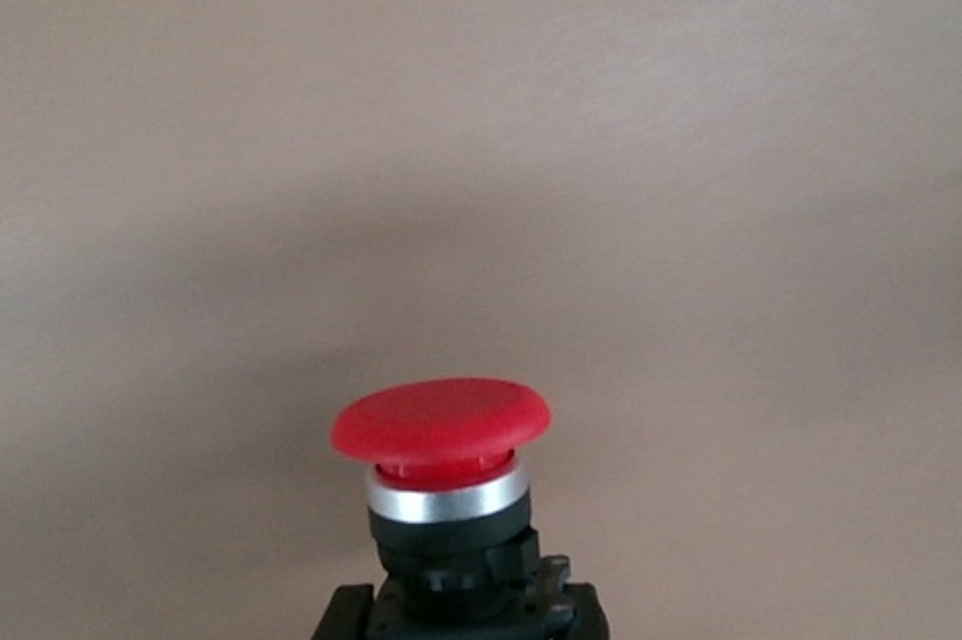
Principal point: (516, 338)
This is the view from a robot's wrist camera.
Q: Where in 3D space is the red-capped button, relative to the camera? Use the camera axes x right, y down, z forward and give the answer in centimetres.
A: (-1.3, 1.7, 13.4)
